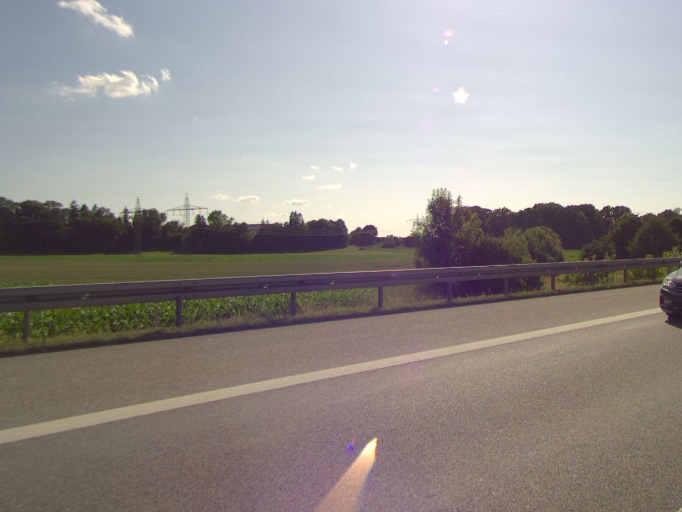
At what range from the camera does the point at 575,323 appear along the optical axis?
8637 mm

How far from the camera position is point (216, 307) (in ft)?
80.2

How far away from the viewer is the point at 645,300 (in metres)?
11.0

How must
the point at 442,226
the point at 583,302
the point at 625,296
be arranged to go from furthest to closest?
the point at 442,226
the point at 625,296
the point at 583,302

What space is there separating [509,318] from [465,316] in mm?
776

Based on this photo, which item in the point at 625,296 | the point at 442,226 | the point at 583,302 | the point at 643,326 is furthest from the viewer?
the point at 442,226

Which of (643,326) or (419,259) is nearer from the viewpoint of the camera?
(643,326)

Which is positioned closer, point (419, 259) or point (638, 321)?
point (638, 321)

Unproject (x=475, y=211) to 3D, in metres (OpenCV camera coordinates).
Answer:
(12.23, -3.84, 45.51)

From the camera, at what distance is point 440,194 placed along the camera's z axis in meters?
41.5

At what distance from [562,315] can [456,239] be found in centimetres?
3627

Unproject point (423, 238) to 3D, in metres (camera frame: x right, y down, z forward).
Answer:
(7.01, -1.42, 42.82)

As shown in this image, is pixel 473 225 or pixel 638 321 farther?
pixel 473 225

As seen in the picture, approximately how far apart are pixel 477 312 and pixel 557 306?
6.68 feet

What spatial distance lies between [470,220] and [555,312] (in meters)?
33.5

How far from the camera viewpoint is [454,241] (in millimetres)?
41163

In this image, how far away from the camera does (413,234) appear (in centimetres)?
4282

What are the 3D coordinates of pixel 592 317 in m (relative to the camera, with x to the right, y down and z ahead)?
(4.47, 1.06, 8.85)

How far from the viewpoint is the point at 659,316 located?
904 cm

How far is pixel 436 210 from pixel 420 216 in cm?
161

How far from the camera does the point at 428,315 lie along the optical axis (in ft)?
30.7

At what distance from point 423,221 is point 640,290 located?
1165 inches

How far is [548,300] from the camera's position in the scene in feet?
36.6
